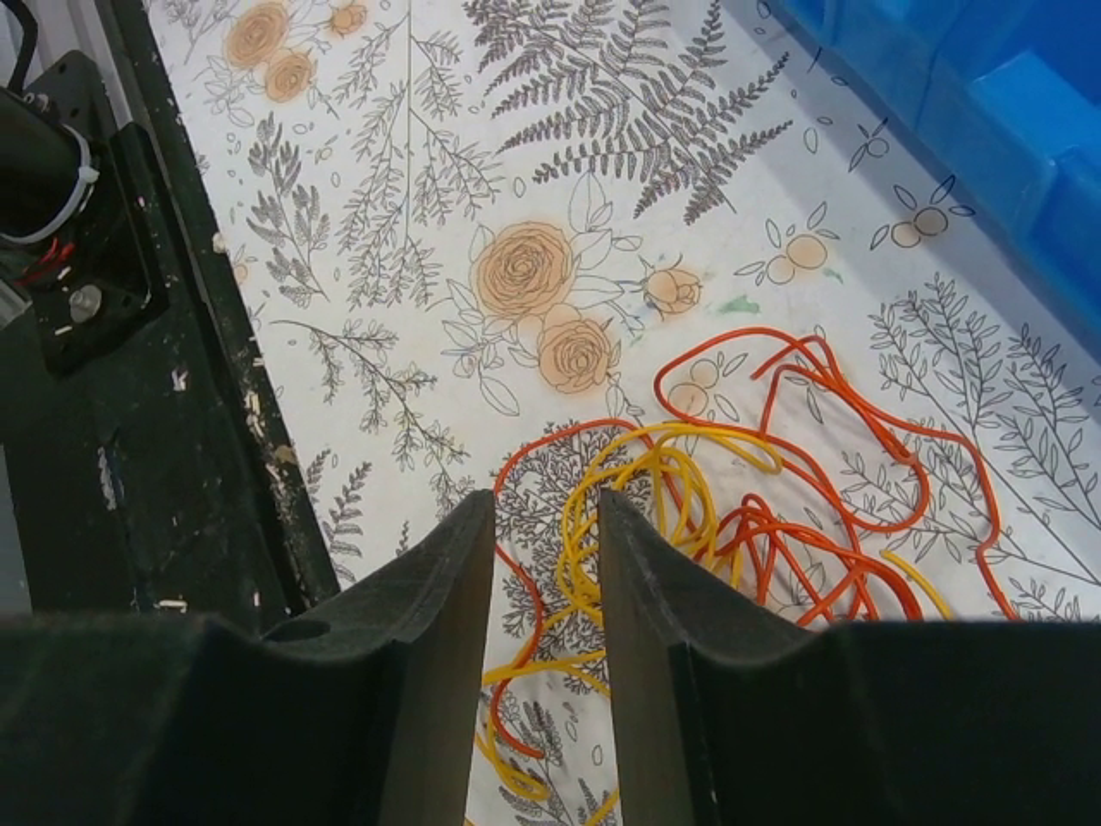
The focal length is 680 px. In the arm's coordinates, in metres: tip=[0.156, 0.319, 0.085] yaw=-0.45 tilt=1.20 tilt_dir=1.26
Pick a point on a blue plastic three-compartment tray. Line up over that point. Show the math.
Blue plastic three-compartment tray: at (991, 81)
Spot straight below the gripper: (621, 546)
Gap right in the picture ≈ 0.105 m
Gap up in the picture ≈ 0.094 m
Picture right, in the arm's axes = (cos(yaw), sin(yaw)) = (cos(-0.45), sin(-0.45)) = (0.900, -0.435)
Picture up, in the arm's axes = (-sin(yaw), cos(yaw)) = (0.435, 0.900)
Move = gap right · picture right + gap up · picture up = 0.105 · (0.900, -0.435) + 0.094 · (0.435, 0.900) = (0.135, 0.039) m
Goal = tip + move = (0.156, 0.319) + (0.135, 0.039) = (0.291, 0.358) m
Length of the move = √(0.135² + 0.039²) = 0.141 m
Lined up already (within 0.02 m)? 0.141 ≥ 0.02, so no
